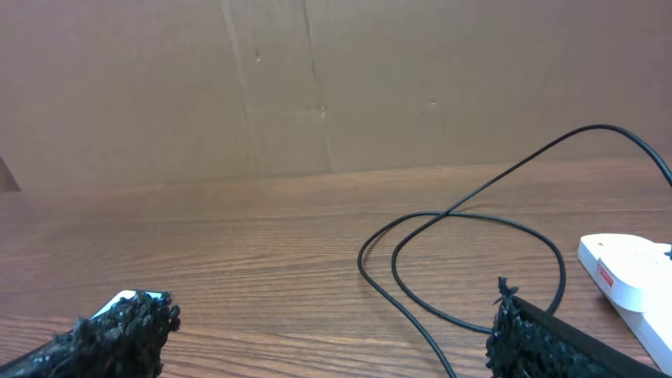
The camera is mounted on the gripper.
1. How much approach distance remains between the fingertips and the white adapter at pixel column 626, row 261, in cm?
about 14 centimetres
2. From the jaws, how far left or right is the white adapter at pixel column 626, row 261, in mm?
right 227 millimetres
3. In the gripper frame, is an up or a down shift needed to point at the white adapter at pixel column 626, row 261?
down
